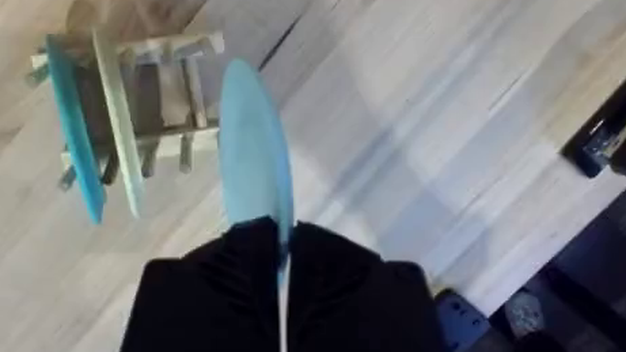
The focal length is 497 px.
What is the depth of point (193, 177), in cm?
39.1
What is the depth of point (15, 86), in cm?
34.1
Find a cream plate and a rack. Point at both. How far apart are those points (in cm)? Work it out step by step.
Cream plate: pixel (115, 120), depth ≈ 24.5 cm
Rack: pixel (163, 108), depth ≈ 36.5 cm
Gap across the image ≈ 2.7 cm
Depth gap = 36.5 − 24.5 = 12.0 cm
Straight-line distance = √(gap across the image² + depth gap²) = √(2.7² + 12.0²) = 12.3 cm
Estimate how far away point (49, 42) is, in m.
0.269
